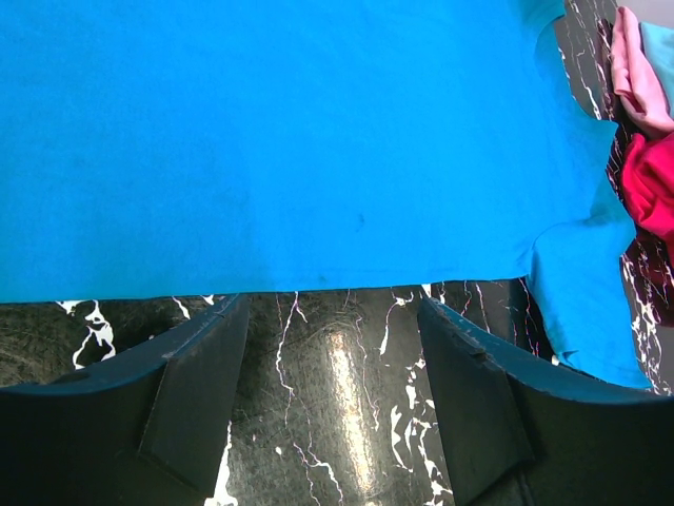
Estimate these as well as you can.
The spot at (x=568, y=260) has a depth from the camera of 387 millimeters.
Looking through the camera, the spot at (x=131, y=77) is about 216 millimeters away.
Looking through the camera, the spot at (x=254, y=72) is about 258 millimeters away.
Ranking the spot at (x=162, y=471) and the spot at (x=233, y=112) by depth, the farther comes out as the spot at (x=233, y=112).
The range from the camera to the spot at (x=367, y=113) is 299 millimeters.
The actual distance between the spot at (x=254, y=72) and the spot at (x=233, y=112) is close to 35 millimeters.
The distance separating the spot at (x=568, y=260) and the spot at (x=98, y=218) is roughly 385 millimeters.
The spot at (x=98, y=218) has a depth from the camera of 191 millimeters.
